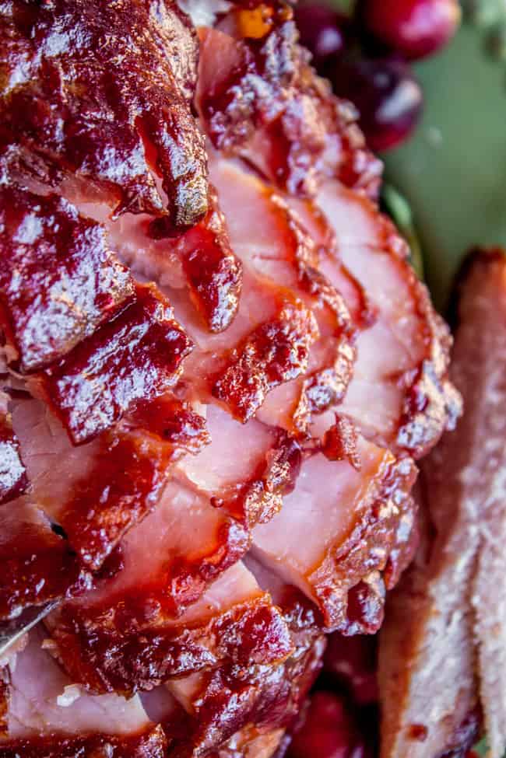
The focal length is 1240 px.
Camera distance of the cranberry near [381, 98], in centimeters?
Roughly 25.4 cm.
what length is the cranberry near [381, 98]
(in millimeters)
close to 19 mm
